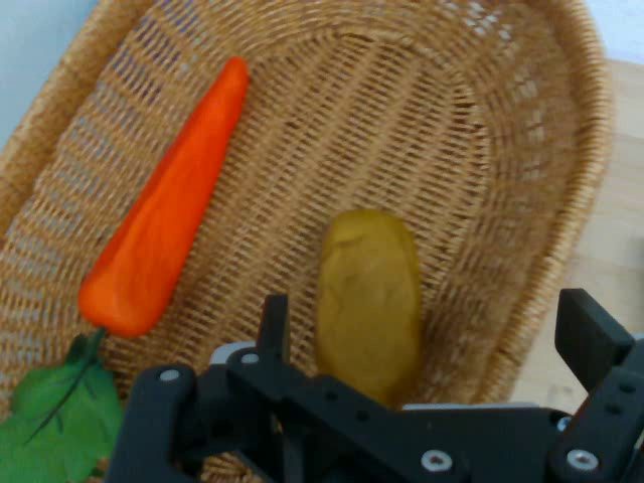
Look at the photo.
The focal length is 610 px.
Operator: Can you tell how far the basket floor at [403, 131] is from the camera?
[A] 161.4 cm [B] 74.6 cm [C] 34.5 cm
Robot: C
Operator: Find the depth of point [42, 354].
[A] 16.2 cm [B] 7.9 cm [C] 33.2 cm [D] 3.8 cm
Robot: C
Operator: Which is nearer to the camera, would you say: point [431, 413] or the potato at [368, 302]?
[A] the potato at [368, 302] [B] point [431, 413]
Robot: B
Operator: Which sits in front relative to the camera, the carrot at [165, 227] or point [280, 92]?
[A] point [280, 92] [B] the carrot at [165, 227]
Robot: B
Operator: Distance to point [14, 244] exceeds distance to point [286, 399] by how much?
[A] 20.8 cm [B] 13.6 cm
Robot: A
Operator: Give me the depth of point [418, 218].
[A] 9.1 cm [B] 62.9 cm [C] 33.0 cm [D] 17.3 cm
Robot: C
